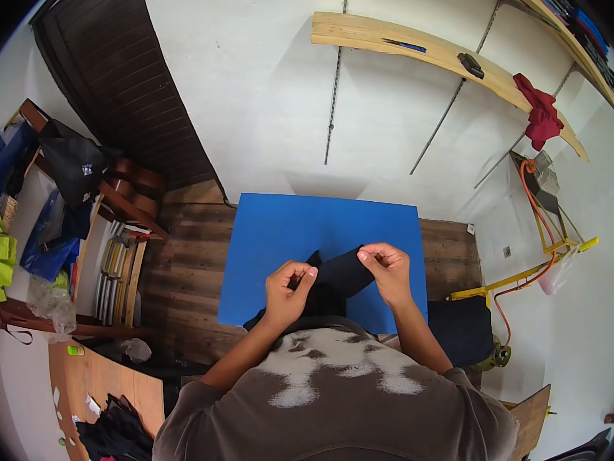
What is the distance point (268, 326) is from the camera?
0.405m

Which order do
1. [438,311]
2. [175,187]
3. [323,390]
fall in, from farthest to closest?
[175,187]
[438,311]
[323,390]

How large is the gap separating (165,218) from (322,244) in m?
1.554

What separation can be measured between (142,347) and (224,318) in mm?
978

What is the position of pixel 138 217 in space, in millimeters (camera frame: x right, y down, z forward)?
(-1128, -104, 1291)

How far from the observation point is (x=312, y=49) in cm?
64.8

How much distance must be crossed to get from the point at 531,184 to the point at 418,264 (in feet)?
2.624

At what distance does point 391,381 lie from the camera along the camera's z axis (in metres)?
0.231

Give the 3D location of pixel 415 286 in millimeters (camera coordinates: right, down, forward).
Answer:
(382, 193, 749)

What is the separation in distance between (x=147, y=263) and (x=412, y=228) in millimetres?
1898

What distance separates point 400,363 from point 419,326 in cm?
14.9

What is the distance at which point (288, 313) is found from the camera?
404mm

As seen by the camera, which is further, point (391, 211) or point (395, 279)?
point (391, 211)

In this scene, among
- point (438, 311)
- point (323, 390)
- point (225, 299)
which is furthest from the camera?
point (438, 311)

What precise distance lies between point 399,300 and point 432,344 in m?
0.124

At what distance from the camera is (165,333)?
4.445ft

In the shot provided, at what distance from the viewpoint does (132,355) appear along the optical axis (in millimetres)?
1021

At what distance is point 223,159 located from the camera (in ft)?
4.264

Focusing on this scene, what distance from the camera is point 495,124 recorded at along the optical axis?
77.8 centimetres

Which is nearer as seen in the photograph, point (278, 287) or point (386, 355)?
point (386, 355)

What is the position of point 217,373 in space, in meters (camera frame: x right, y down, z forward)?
(-0.172, 0.269, 0.364)

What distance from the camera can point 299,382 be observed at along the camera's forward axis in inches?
9.80
